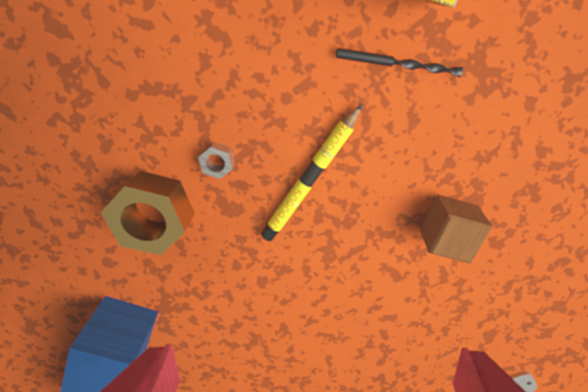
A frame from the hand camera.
What is the lateral distance, with direction, from the gripper tips to the block near column 454, row 229?
=> 71 millimetres to the right
Find the left/right offset of the pen near column 311, row 174 relative to the tips of the gripper.
=> 5 millimetres to the left
